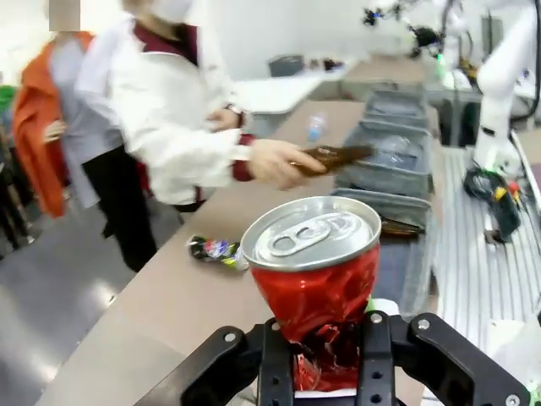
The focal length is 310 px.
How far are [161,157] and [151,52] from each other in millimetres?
316

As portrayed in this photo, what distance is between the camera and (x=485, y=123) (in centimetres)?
84.6

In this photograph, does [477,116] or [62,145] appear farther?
[477,116]

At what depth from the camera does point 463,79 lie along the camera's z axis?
64.32 inches

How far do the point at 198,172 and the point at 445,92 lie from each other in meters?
1.826

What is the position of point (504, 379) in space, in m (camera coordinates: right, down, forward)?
(0.069, 0.050, 0.060)

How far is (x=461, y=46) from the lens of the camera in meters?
1.607

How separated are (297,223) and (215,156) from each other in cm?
52.1

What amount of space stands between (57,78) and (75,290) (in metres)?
1.433

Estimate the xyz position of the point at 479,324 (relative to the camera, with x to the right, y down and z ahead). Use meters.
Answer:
(0.442, 0.247, 0.509)

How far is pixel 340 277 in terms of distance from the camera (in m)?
0.095

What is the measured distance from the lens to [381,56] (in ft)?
7.927

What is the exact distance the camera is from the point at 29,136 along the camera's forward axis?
3.068 ft

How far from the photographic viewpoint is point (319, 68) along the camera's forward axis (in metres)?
2.229

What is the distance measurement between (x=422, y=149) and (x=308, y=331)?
33.14 inches

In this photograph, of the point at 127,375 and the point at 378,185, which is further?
the point at 378,185

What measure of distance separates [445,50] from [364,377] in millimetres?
2212

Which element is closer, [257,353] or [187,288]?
[257,353]

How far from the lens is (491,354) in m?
0.439

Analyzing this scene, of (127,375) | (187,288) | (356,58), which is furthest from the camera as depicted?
(356,58)

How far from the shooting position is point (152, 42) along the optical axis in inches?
28.42

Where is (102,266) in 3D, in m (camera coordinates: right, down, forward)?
(-1.183, 0.411, 1.911)

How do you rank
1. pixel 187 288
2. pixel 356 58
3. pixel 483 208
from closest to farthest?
1. pixel 187 288
2. pixel 483 208
3. pixel 356 58
